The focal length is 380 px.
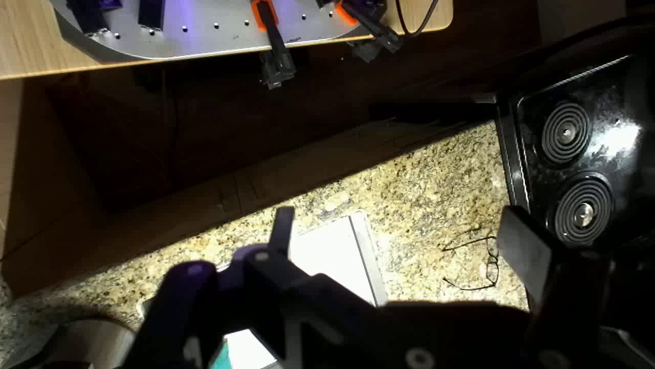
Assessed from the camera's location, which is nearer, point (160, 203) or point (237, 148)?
point (160, 203)

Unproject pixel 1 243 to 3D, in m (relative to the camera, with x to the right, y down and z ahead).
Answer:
(-0.664, 0.118, 0.760)

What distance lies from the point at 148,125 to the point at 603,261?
1.48 meters

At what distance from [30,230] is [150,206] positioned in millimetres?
413

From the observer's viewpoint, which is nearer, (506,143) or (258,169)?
(506,143)

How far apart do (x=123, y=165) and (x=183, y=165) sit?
0.21 metres

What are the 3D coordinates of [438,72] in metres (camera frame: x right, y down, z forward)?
(0.481, -0.503, 1.666)

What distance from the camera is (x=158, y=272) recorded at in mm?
789

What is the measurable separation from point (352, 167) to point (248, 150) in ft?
2.22

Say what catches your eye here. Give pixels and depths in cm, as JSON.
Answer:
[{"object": "black stove", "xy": [578, 168], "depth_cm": 88.2}]

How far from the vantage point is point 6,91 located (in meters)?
1.02

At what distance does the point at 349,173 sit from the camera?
0.89 meters

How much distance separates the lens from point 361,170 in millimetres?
885

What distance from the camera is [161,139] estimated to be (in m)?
1.39

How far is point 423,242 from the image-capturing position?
974 millimetres

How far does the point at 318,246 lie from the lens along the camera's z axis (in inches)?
37.21

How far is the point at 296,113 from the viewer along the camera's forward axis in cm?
151.9

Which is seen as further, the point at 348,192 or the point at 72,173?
the point at 72,173
